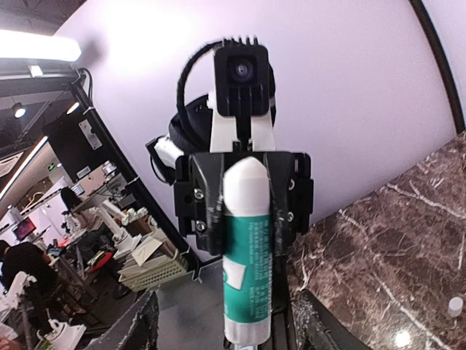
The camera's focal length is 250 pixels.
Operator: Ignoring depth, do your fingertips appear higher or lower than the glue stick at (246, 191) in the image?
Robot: Lower.
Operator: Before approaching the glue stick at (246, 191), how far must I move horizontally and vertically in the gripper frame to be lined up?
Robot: Right by 8 mm and up by 36 mm.
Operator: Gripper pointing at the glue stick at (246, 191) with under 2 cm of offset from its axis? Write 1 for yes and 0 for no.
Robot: 0
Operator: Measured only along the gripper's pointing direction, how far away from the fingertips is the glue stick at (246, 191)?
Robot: 30 mm.
